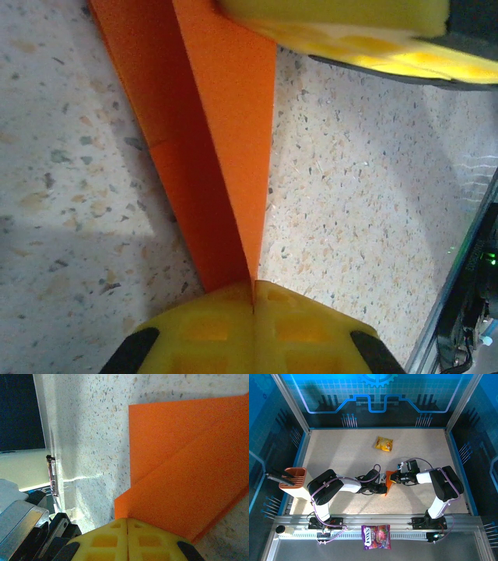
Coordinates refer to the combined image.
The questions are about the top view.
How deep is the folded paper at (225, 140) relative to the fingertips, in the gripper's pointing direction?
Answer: 0.6 centimeters.
